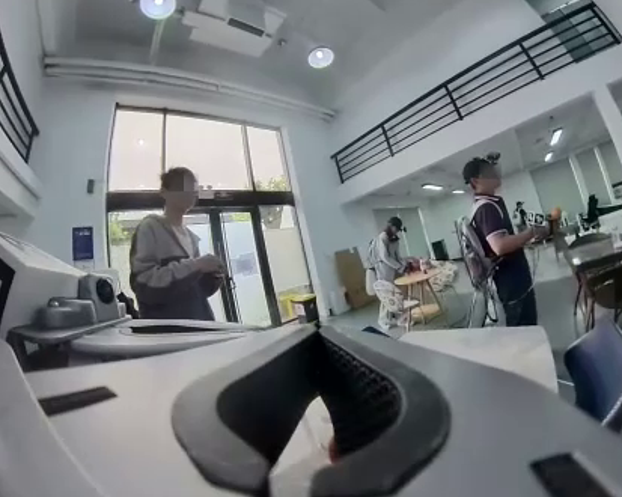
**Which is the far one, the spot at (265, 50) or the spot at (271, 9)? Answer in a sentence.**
When the spot at (265, 50) and the spot at (271, 9) are compared by camera distance, the farther is the spot at (265, 50).

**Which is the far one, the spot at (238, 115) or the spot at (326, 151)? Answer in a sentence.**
When the spot at (238, 115) and the spot at (326, 151) are compared by camera distance, the farther is the spot at (326, 151).

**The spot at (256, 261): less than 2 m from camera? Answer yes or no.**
no

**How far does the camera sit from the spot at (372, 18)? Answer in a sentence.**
The camera is separated from the spot at (372, 18) by 3.28 m.

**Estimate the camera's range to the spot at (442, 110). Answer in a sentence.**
The camera depth at the spot at (442, 110) is 3.24 m.

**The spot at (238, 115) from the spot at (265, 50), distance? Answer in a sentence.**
As the crow flies, the spot at (238, 115) to the spot at (265, 50) is 1.60 m.

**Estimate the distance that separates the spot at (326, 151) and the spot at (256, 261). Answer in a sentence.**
The estimated distance from the spot at (256, 261) to the spot at (326, 151) is 3.24 m.

